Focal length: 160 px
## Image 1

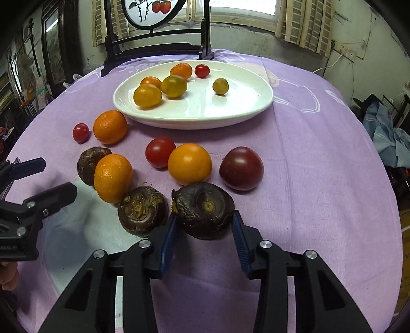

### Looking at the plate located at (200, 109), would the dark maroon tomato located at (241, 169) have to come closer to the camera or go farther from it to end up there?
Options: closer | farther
farther

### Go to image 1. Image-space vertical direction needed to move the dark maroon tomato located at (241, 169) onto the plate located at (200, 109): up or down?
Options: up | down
up

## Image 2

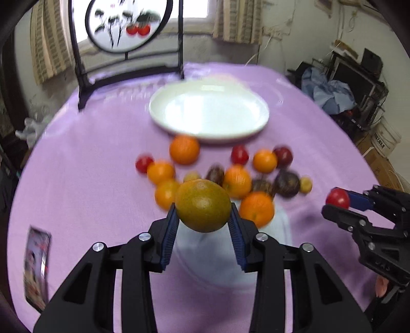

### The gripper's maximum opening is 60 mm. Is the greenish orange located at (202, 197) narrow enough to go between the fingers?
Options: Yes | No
Yes

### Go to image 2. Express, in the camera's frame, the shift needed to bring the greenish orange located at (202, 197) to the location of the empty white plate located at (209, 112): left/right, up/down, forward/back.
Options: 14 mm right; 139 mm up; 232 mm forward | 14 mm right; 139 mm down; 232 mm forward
14 mm right; 139 mm up; 232 mm forward

